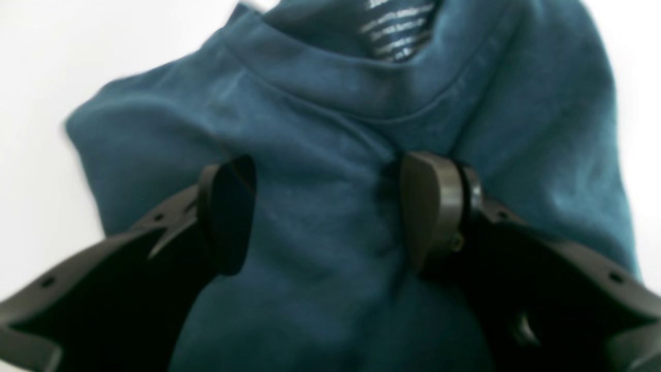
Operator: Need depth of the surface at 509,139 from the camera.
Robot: About 0.096 meters.
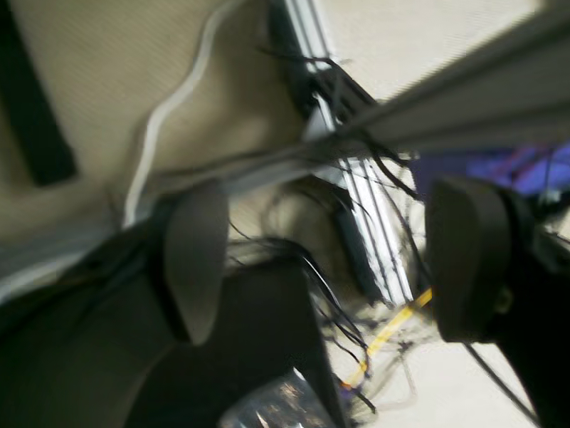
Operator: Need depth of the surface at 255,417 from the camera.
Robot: About 0.385 meters.
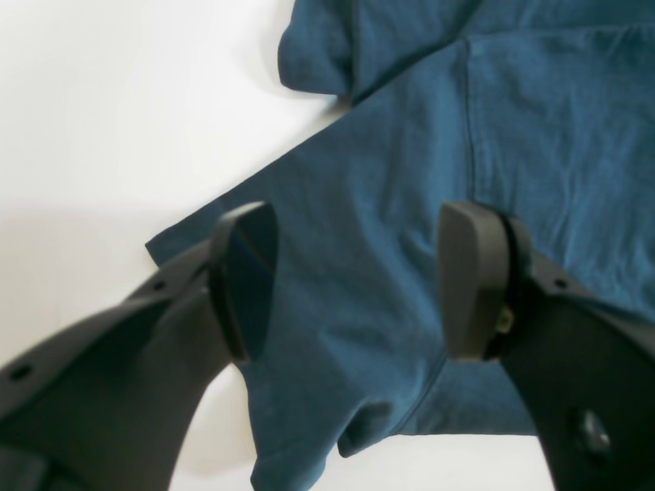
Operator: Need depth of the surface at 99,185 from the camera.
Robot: About 0.217 meters.
